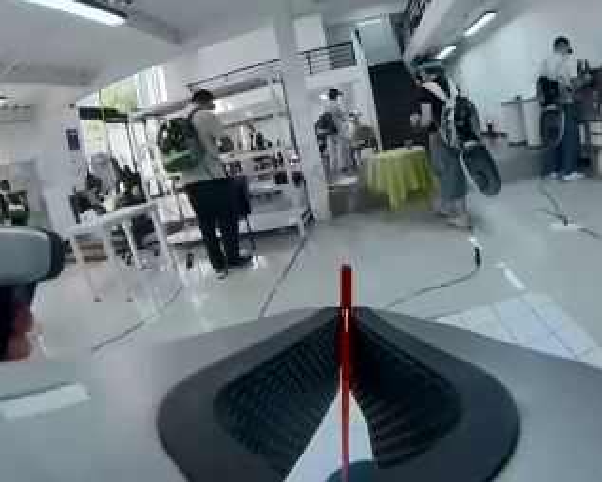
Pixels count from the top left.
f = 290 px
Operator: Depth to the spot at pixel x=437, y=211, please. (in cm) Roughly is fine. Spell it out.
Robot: two hundred seventy-one centimetres
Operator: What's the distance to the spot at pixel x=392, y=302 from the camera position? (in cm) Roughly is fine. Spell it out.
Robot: one hundred seventy centimetres
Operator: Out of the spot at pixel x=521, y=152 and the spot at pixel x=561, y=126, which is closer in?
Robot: the spot at pixel x=561, y=126
